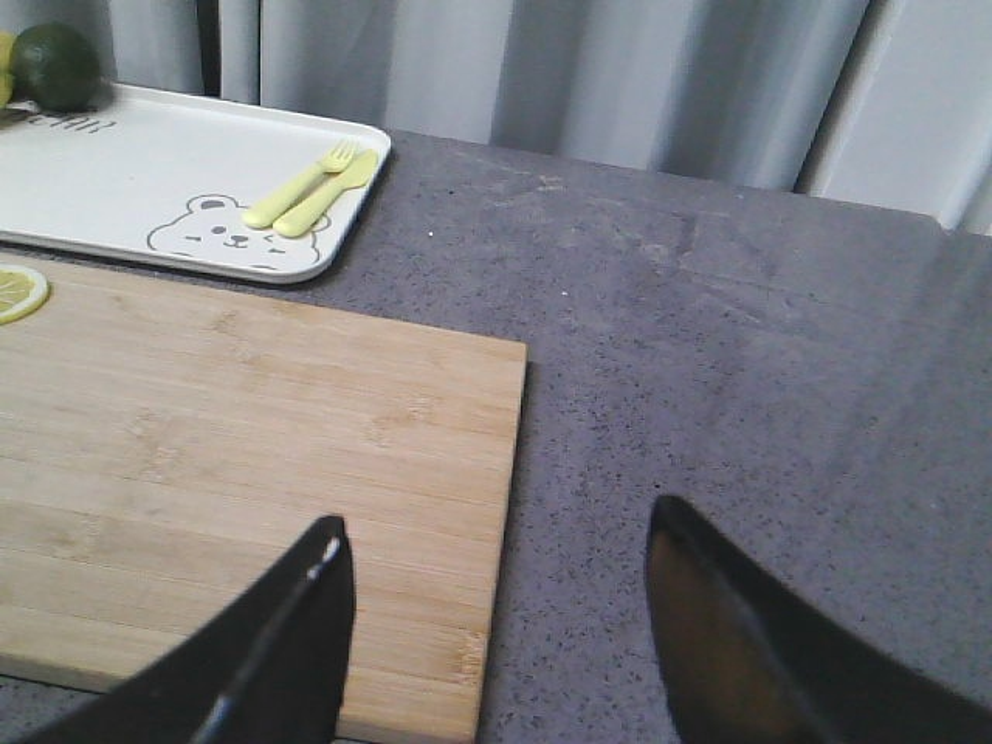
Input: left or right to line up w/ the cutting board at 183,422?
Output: Left.
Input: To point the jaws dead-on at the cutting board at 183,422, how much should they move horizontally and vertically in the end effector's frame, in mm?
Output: Left by 154 mm and down by 91 mm.
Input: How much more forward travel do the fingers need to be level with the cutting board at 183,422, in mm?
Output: 238 mm.
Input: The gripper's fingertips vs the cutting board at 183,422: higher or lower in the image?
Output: Lower.
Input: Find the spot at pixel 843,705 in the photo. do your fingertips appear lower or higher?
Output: Higher.
